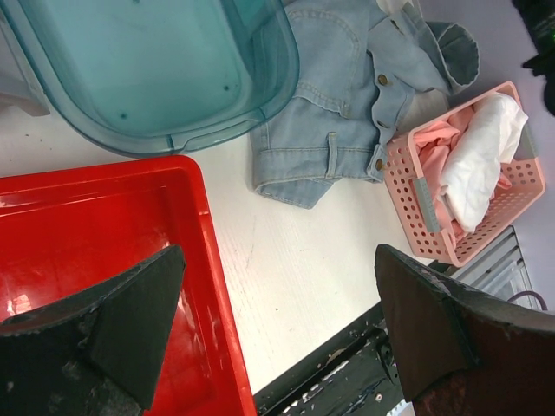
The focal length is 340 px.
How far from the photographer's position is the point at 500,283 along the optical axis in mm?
652

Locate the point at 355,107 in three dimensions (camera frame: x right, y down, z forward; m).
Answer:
(0.100, -0.138, 0.466)

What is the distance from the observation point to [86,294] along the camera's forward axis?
91mm

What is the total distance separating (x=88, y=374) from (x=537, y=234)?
2.591 ft

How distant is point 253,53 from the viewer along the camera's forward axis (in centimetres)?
42.6

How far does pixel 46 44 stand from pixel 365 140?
13.88 inches

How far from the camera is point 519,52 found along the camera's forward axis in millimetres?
558

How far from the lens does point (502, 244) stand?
665 millimetres

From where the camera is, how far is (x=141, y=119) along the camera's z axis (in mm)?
370

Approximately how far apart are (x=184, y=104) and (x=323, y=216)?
0.231m

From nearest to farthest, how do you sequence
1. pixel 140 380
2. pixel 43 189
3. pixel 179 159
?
pixel 140 380, pixel 43 189, pixel 179 159

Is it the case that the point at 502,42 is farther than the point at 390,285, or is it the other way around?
the point at 502,42

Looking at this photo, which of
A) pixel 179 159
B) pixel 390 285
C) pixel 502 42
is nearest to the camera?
pixel 390 285

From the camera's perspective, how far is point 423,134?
1.641 ft

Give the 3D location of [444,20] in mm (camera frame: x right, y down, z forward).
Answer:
(303, -351, 628)

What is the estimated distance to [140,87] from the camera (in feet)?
1.221

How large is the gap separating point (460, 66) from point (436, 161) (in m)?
0.172

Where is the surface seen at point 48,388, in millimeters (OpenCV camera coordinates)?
(-44, 34, 63)

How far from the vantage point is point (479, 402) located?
7.3 centimetres

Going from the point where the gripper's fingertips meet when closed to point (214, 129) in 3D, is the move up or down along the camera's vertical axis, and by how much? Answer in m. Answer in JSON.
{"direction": "up", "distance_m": 0.095}

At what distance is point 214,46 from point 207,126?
14.9 cm

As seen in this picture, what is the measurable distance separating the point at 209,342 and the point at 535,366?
362 mm

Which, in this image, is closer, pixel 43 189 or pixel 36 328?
pixel 36 328

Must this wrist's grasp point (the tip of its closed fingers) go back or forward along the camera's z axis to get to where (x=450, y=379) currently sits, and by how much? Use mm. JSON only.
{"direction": "back", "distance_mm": 66}

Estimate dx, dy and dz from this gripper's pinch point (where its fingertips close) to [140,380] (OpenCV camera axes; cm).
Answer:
(-4.1, 3.3, -4.8)

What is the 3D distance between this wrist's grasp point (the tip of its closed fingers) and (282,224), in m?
0.294
